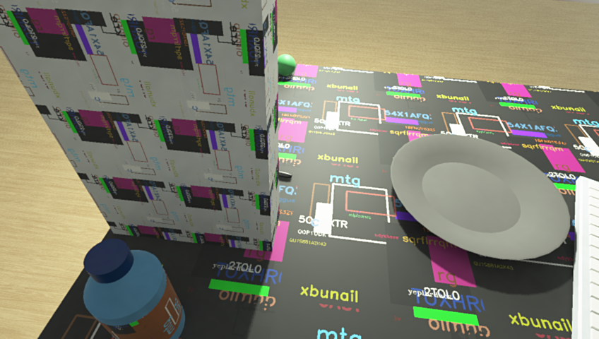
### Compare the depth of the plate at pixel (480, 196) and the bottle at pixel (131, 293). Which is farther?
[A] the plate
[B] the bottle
[A]

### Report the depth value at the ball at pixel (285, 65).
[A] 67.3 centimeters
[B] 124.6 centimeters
[A]

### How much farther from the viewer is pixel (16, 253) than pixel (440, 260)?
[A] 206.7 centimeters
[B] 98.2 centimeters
[B]

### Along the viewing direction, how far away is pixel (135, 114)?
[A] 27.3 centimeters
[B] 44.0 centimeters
[A]

